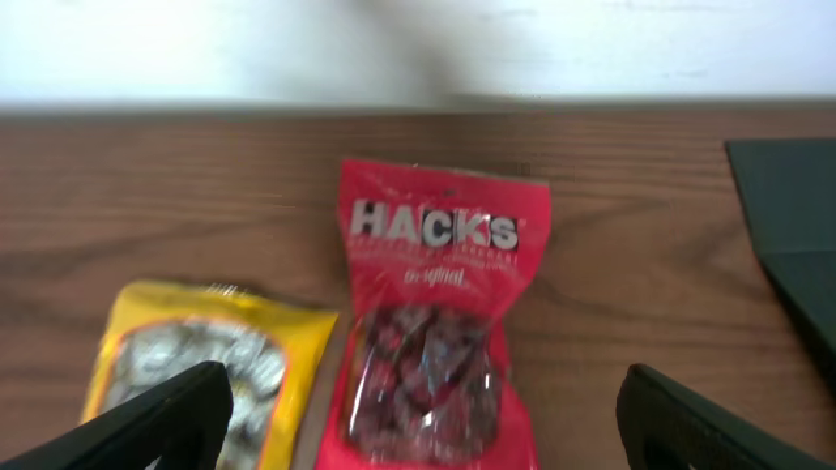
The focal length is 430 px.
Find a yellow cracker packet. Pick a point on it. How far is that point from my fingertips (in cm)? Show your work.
Where the fingertips would meet: pixel (416, 385), depth ≈ 9.5 cm
Yellow cracker packet: pixel (180, 325), depth ≈ 20.1 cm
Ahead = object depth - fingertip depth = 20.1 - 9.5 = 10.6 cm
Right of the fingertips ≈ -11.4 cm
Down from the fingertips ≈ 0.9 cm
Straight-line distance = √(ahead² + right² + down²) = √(10.6² + (-11.4)² + 0.9²) = 15.6 cm
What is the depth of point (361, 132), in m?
0.266
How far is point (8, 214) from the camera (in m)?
0.235
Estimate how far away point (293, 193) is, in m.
0.251
